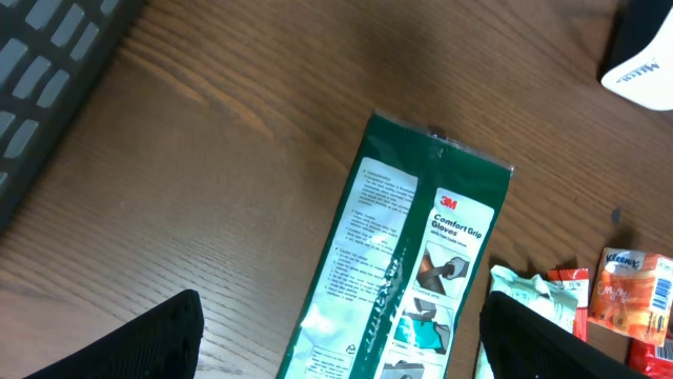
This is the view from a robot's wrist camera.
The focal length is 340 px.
Q1. How far forward, along the gripper's axis, is the green packet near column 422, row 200 from the tips of the jaws? Round it. Don't use digits.
A1. nineteen centimetres

Q2. Left or right: where is the green packet relative to the jaws?
A2. right

